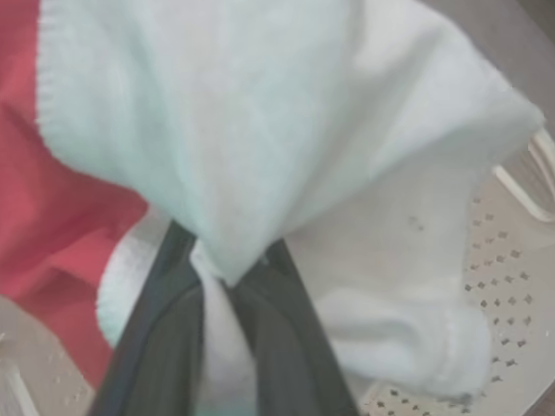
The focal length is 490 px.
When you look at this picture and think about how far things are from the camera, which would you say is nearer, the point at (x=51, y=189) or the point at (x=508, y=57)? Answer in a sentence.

Of the point at (x=51, y=189) and the point at (x=508, y=57), the camera is closer to the point at (x=51, y=189).

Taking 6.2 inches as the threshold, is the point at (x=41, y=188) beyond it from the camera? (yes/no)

no

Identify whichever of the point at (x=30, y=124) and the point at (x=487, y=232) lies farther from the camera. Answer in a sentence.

Comparing how far the point at (x=30, y=124) and the point at (x=487, y=232) are from the camera, the farther is the point at (x=487, y=232).

